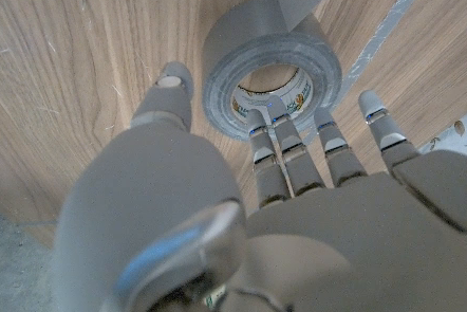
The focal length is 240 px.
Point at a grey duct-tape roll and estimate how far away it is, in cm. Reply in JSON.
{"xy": [249, 43], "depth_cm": 17.0}
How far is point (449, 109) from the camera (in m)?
0.38
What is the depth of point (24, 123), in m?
0.26
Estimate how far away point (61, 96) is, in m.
0.24
